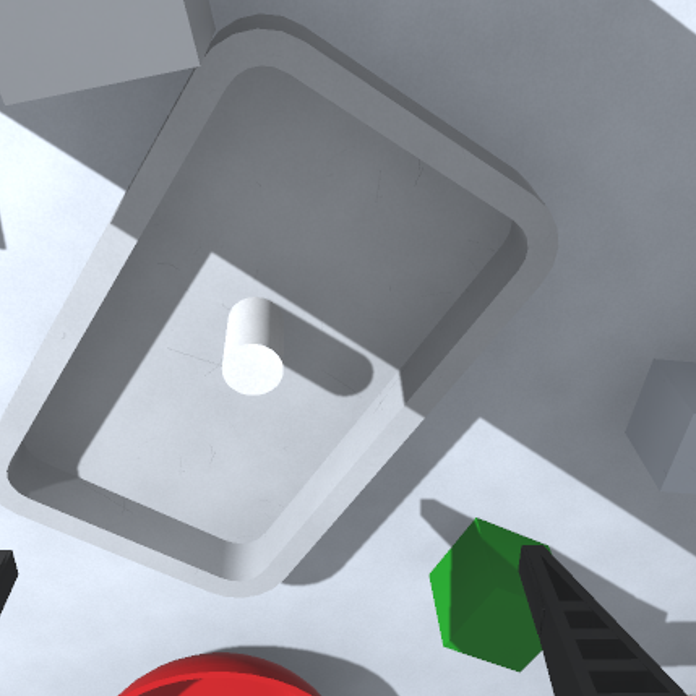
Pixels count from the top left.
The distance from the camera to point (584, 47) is 0.189m.
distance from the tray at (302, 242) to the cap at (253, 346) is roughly 0.032m
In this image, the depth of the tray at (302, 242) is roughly 0.206m.
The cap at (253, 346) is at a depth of 0.193m.
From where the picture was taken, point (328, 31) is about 0.183m away.
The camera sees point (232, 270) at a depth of 0.209m.
